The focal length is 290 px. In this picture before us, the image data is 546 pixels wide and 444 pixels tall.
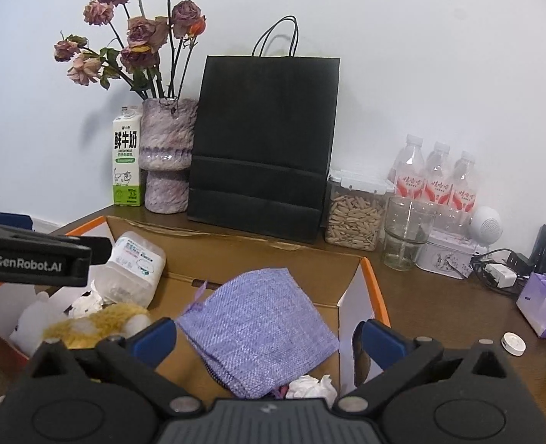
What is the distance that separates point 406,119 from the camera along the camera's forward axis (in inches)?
20.67

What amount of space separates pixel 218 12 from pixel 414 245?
2.169 feet

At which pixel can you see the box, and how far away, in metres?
(370,279), 0.258 metres

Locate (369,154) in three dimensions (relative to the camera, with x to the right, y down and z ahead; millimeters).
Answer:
(201, -145, 568)

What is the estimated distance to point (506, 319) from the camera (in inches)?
12.78

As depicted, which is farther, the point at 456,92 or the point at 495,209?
the point at 495,209

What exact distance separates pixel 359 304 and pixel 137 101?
720mm

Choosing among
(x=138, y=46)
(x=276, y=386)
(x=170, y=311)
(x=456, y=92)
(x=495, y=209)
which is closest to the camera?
(x=276, y=386)

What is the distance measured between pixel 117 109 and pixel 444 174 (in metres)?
0.829

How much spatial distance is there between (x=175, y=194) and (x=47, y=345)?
1.809ft

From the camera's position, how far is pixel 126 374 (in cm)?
6.1

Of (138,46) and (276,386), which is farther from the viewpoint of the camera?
(138,46)

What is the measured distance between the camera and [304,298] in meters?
0.271

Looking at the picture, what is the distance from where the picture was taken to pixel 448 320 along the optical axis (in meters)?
0.320

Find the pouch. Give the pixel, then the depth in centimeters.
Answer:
[258,325], 20.1 centimeters

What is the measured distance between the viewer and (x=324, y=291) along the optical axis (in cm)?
32.4

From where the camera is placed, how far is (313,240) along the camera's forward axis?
51.7cm

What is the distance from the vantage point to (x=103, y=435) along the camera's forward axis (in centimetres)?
3.6

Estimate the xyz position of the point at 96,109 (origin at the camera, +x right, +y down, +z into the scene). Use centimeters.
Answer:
(-52.1, -35.2, 69.1)
